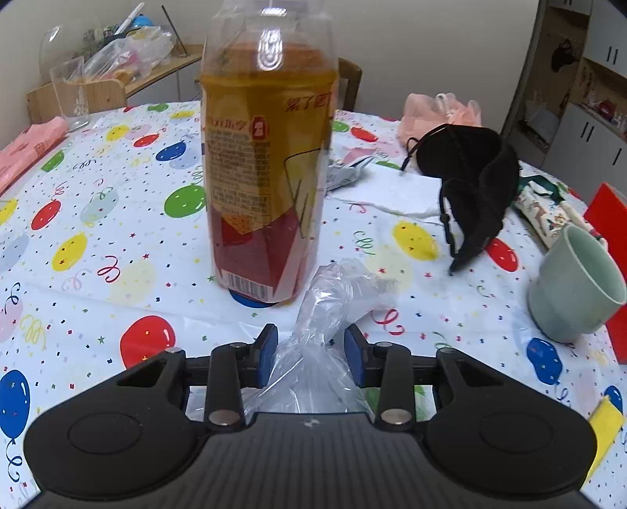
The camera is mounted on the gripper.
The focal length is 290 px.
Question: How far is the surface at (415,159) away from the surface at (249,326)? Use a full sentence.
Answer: The distance from the surface at (415,159) to the surface at (249,326) is 12.6 inches.

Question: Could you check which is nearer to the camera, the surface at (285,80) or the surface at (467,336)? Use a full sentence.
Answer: The surface at (285,80) and the surface at (467,336) differ in depth, and the closer of them is the surface at (285,80).

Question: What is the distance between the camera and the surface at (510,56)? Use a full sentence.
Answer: The camera sees the surface at (510,56) at a depth of 30.8 inches.

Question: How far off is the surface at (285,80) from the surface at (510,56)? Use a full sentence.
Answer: The 3D distance between the surface at (510,56) and the surface at (285,80) comes to 53.1 inches.

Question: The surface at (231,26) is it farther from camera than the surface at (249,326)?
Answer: No

